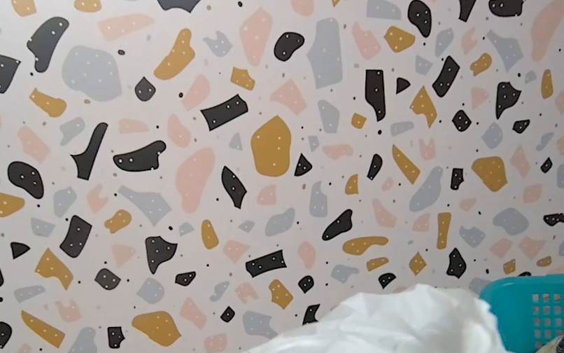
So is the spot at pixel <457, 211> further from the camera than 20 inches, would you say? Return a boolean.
True
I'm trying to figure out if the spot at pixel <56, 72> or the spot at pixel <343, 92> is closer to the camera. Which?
The spot at pixel <56, 72>.
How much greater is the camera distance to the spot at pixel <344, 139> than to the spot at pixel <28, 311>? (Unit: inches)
~4.5 inches.
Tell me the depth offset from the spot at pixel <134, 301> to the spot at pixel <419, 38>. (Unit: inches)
~3.5 inches.
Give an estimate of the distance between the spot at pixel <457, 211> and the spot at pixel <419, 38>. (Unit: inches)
~8.8 inches.
